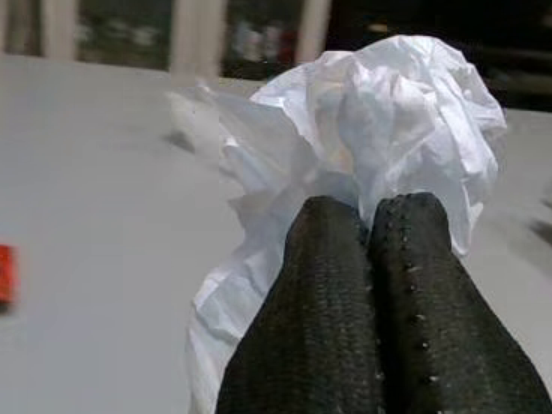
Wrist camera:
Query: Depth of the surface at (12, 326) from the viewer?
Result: About 28.8 cm from the camera.
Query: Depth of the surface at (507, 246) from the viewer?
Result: About 45.5 cm from the camera.
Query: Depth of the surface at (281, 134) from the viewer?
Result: About 11.7 cm from the camera.
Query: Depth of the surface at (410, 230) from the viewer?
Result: About 8.5 cm from the camera.
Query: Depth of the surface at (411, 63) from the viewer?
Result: About 11.4 cm from the camera.
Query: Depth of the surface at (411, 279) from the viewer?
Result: About 7.1 cm from the camera.
